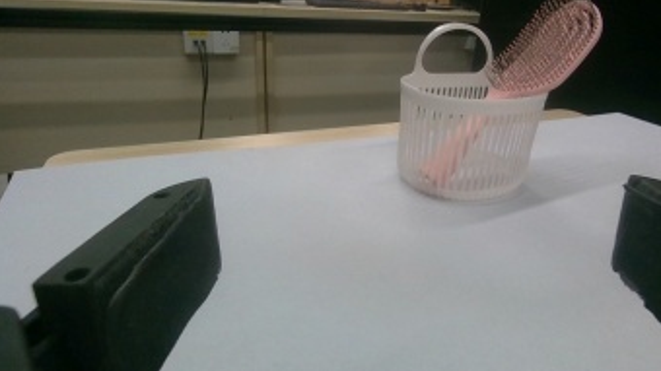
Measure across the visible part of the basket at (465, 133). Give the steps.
Physical span: about 11.9 cm
Opposite edges: (401, 97), (534, 132)
Span in pixels = sqrt((534 - 401)^2 + (132 - 97)^2) = 138 px
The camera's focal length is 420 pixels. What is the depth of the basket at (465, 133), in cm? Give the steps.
Depth = focal length * physical span / span in pixels = 420 * 11.9 / 138 = 36.2 cm
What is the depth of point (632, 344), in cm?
23.0
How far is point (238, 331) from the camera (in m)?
0.220
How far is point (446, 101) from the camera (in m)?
0.329
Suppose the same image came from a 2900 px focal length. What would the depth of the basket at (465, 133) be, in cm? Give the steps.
Depth = focal length * physical span / span in pixels = 2900 * 11.9 / 138 = 250.1 cm
